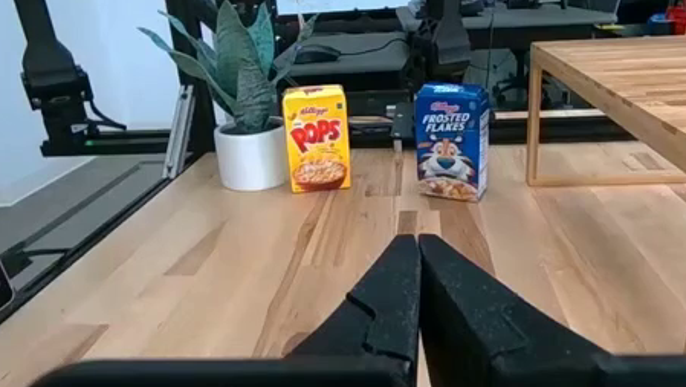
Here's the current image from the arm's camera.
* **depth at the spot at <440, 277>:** 0.082 meters
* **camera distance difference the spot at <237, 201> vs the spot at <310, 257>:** 0.135 meters
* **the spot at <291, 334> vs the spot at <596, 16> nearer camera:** the spot at <291, 334>
